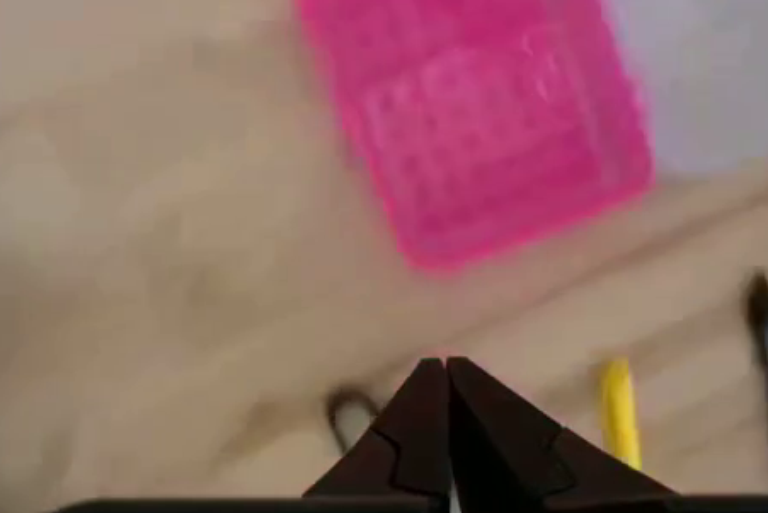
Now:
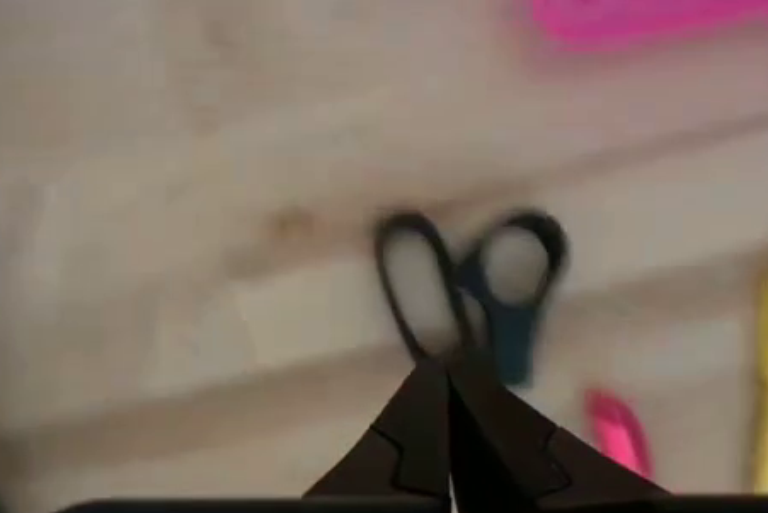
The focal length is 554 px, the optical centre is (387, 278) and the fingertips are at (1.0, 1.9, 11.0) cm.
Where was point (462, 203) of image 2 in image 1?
[383, 375]
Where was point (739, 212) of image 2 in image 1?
[569, 344]
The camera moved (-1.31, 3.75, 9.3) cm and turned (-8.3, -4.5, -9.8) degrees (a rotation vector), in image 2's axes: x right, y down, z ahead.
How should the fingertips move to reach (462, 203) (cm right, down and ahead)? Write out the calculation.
Same point in image 1: (383, 375)
Lens distortion: small
With the camera's turn undone = (383, 375) rotated by (8.3, 4.5, 9.8) degrees = (417, 296)
Shift in y = 296 - 203 = 93 px
Pixels from centre = 296 - 278 = 18 px
Depth = (focal length * move down - pixels from centre * move ahead) / shift = (554 * 3.75 - 18 * 9.3) / 93 = (2077.5 - 167.4) / 93 = 1910.1 / 93 = 20.5 cm
Right of the camera = (x - centre x) * depth / focal length = (462 - 387) * 20.5 / 554 = 2.8 cm
Down from the camera = (y - centre y) * depth / focal length = (203 - 278) * 20.5 / 554 = -2.8 cm
Offset = (right, down, depth) - fingertips = (2.8, -2.8, 20.5) - (1.0, 1.9, 11.0) = (1.8, -4.7, 9.5) cm
Is that point where the fingertips would close? no
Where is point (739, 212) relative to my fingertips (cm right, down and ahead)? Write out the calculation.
Same point in image 1: (569, 344)
Lens distortion: small
With the camera's turn undone = (569, 344) rotated by (8.3, 4.5, 9.8) degrees = (609, 299)
Shift in x = 609 - 739 = -130 px
Pixels from centre = 609 - 387 = 222 px
Depth = (focal length * move right - pixels from centre * move ahead) / shift = (554 * (-1.31) - 222 * 9.3) / (-130) = (-725.74 - 2064.6) / (-130) = -2790.34 / (-130) = 21.5 cm
Right of the camera = (x - centre x) * depth / focal length = (739 - 387) * 21.5 / 554 = 13.7 cm
Down from the camera = (y - centre y) * depth / focal length = (212 - 278) * 21.5 / 554 = -2.6 cm
Offset = (right, down, depth) - fingertips = (13.7, -2.6, 21.5) - (1.0, 1.9, 11.0) = (12.7, -4.5, 10.5) cm
Is that point where the fingertips would close? no
